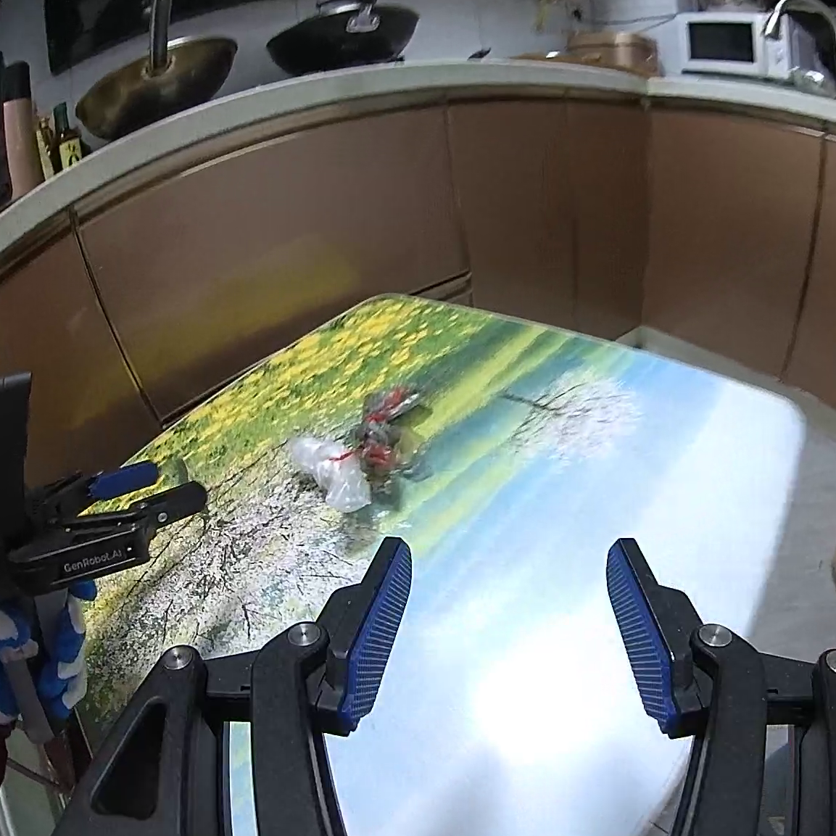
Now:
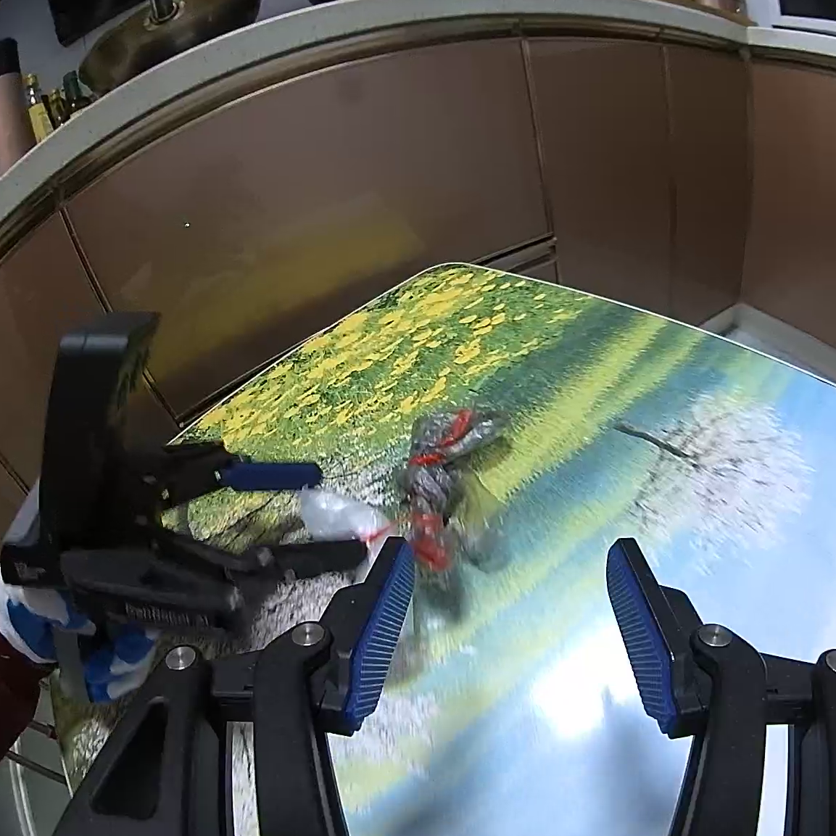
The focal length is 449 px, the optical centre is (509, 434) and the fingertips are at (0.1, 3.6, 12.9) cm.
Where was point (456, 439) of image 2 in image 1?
[394, 405]
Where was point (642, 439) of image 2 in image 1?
[520, 401]
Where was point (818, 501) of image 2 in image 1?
[647, 434]
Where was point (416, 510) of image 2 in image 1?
[369, 447]
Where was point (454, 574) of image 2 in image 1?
[395, 484]
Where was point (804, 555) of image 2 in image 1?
[630, 465]
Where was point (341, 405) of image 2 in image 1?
[307, 396]
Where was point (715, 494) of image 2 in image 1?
[569, 429]
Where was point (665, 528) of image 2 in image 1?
[532, 449]
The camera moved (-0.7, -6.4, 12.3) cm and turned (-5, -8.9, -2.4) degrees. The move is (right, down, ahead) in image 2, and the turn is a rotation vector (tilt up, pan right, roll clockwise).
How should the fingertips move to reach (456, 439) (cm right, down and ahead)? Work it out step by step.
In image 1: (394, 405)
Lens distortion: small
Without the rotation = (394, 405) rotated by (5, 8.9, 2.4) degrees = (467, 363)
Disparity in y = 363 − 439 = -76 px
Pixels from centre = 363 − 434 = -71 px
Depth = (focal length × move down − pixels from centre × move ahead) ÷ disparity = (449 × (-6.4) − (-71) × 12.3) ÷ (-76) = (-2873.6 − (-873.3)) ÷ (-76) = -2000.3 ÷ (-76) = 26.3 cm
Right of the camera = (x − centre x) × depth ÷ focal length = (456 − 509) × 26.3 ÷ 449 = -3.1 cm
Down from the camera = (y − centre y) × depth ÷ focal length = (439 − 434) × 26.3 ÷ 449 = 0.3 cm
From the fingertips = (right, down, depth) − fingertips = (-3.1, 0.3, 26.3) − (0.1, 3.6, 12.9) = (-3.2, -3.3, 13.4) cm
Between the fingers? no
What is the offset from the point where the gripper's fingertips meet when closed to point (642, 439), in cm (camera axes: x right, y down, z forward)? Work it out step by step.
In image 1: (520, 401)
Lens distortion: small
Without the rotation = (520, 401) rotated by (5, 8.9, 2.4) degrees = (593, 362)
Disparity in y = 362 − 439 = -77 px
Pixels from centre = 362 − 434 = -72 px
Depth = (focal length × move down − pixels from centre × move ahead) ÷ disparity = (449 × (-6.4) − (-72) × 12.3) ÷ (-77) = (-2873.6 − (-885.6)) ÷ (-77) = -1988 ÷ (-77) = 25.8 cm
Right of the camera ≈ 7.8 cm
Down from the camera ≈ 0.3 cm
From the fingertips = (right, down, depth) − fingertips = (7.8, 0.3, 25.8) − (0.1, 3.6, 12.9) = (7.7, -3.3, 12.9) cm
Between the fingers? no
